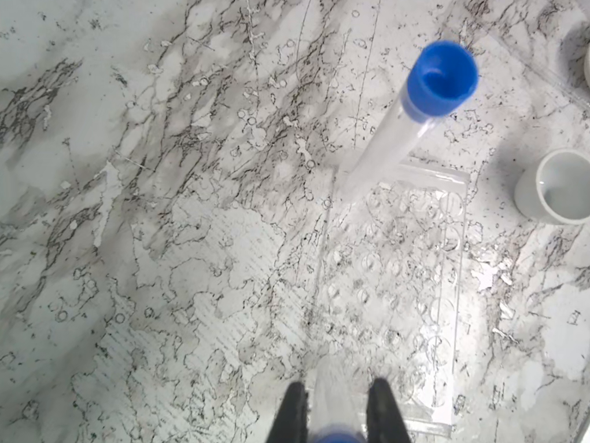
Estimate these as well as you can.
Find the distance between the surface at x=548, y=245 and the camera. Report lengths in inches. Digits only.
9.9

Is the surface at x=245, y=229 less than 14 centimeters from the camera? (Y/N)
N

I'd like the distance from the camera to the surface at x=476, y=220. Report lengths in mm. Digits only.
251

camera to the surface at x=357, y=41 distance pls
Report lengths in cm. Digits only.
26.5

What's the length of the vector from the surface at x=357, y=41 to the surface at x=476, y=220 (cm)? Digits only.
14.3

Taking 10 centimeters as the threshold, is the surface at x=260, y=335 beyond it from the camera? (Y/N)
Y

